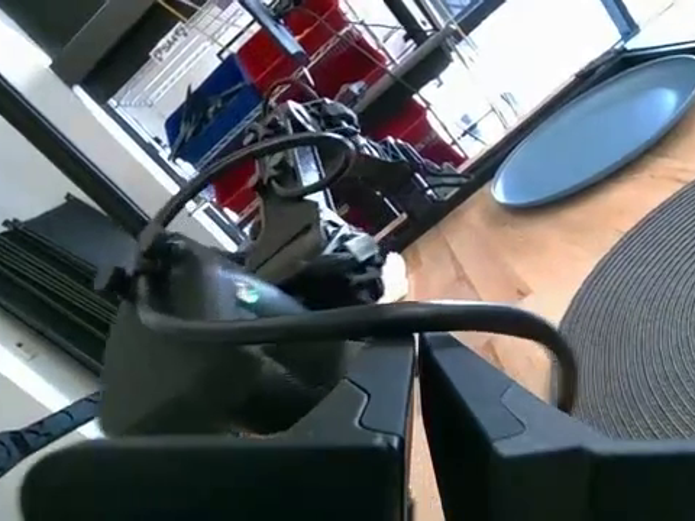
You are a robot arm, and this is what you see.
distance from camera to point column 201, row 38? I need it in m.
2.484 m
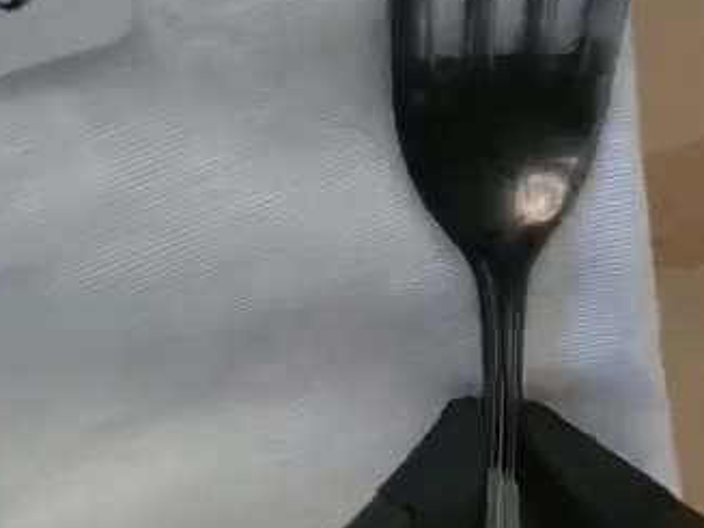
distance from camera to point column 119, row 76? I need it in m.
0.082 m
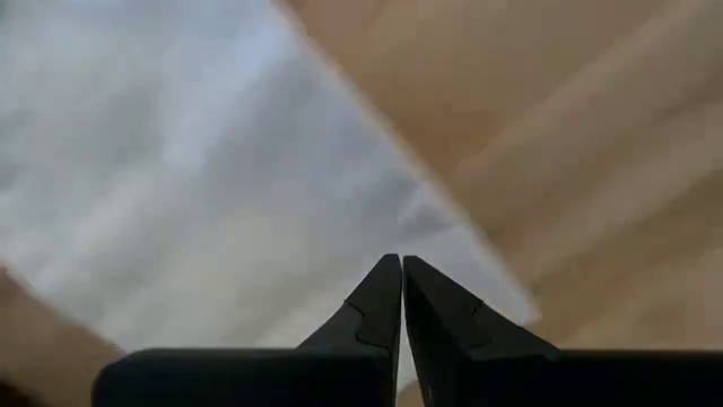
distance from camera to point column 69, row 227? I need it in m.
0.119 m
